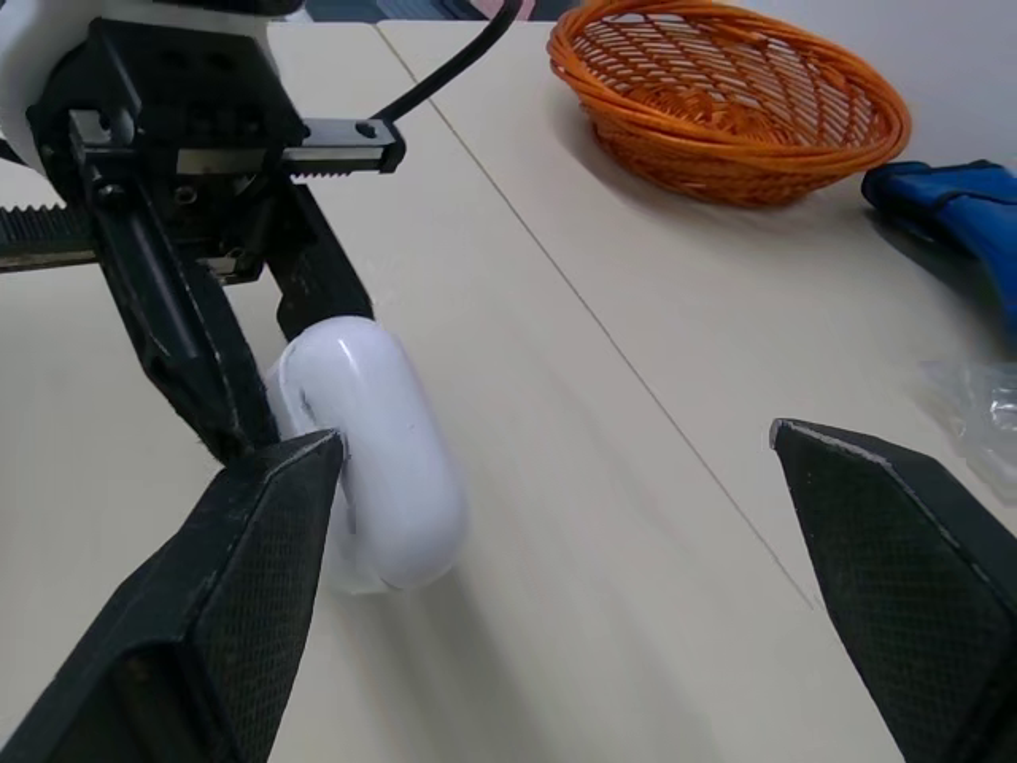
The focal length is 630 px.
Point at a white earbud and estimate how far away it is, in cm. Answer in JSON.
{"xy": [344, 377], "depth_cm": 11.7}
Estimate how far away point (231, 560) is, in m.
0.064
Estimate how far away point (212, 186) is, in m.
0.142
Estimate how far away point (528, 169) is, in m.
0.449
